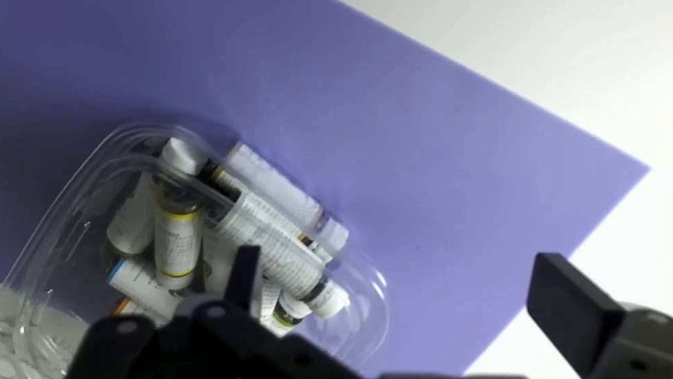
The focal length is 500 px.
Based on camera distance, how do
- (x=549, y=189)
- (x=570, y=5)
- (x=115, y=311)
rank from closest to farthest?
1. (x=570, y=5)
2. (x=549, y=189)
3. (x=115, y=311)

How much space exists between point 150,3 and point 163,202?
3.74 inches

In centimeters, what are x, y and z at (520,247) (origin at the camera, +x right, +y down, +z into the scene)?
(9.7, 3.1, 27.1)

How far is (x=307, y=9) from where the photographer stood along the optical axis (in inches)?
9.10

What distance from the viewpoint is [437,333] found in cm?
30.2

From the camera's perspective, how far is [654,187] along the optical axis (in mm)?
252

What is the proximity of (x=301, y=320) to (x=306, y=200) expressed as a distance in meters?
0.077

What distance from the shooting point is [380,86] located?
9.54 inches

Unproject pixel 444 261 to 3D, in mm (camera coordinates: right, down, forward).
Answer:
(59, 40, 280)

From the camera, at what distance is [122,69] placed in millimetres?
252

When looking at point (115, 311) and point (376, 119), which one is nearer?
point (376, 119)

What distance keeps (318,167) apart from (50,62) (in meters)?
0.151

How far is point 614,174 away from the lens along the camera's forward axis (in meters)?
0.250

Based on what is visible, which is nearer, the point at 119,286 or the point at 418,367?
the point at 119,286

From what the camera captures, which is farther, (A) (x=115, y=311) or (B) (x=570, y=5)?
(A) (x=115, y=311)

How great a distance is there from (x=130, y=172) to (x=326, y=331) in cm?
15.2

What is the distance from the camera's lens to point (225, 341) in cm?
10.2

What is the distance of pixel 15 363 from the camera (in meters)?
0.366

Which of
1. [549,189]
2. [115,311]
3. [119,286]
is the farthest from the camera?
[115,311]

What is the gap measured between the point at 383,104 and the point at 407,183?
43mm

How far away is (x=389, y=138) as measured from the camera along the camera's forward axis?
0.828 ft

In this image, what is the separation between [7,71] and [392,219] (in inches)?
8.71

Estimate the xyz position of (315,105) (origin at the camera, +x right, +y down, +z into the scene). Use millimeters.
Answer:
(-11, -42, 249)
